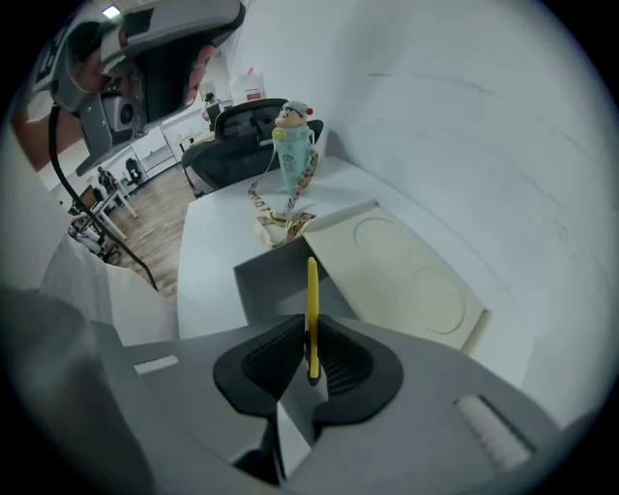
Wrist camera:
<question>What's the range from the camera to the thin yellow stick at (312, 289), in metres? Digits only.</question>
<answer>0.107</answer>
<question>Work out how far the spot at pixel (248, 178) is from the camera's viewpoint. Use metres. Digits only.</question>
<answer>0.490</answer>
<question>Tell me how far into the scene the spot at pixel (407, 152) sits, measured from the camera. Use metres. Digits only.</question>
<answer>0.299</answer>
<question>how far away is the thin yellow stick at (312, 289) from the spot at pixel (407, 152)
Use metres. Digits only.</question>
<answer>0.416</answer>
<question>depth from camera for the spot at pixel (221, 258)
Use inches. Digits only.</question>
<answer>10.4</answer>
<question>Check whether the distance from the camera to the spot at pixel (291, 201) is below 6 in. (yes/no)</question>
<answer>no</answer>
